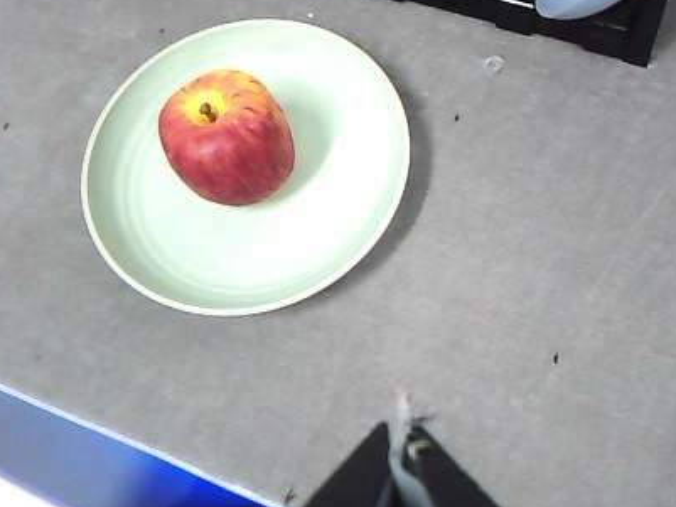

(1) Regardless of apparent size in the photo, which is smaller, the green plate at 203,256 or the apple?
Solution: apple
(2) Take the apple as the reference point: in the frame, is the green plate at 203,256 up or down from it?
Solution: down
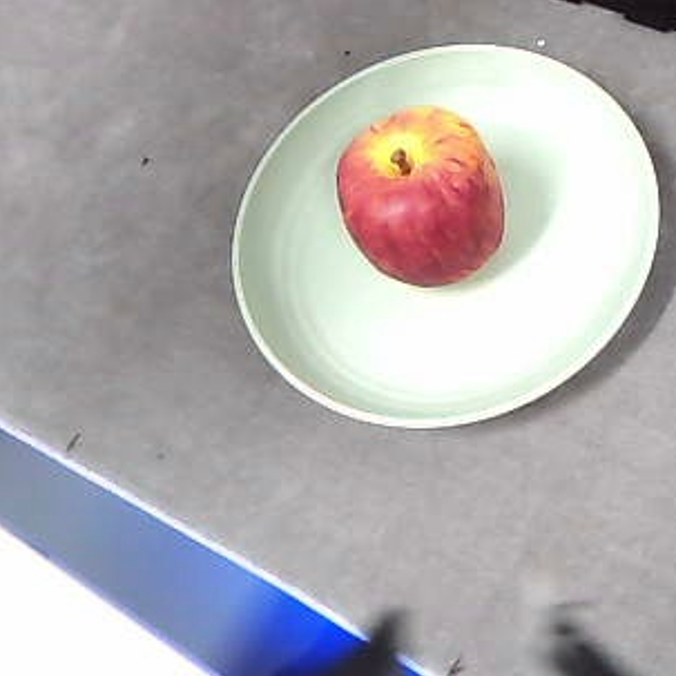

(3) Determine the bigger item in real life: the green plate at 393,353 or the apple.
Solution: green plate
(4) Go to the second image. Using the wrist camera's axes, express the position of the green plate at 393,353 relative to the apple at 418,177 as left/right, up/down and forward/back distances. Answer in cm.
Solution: 1.4 left, 6.8 down and 5.0 forward
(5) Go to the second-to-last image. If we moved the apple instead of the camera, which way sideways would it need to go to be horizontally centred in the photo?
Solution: right
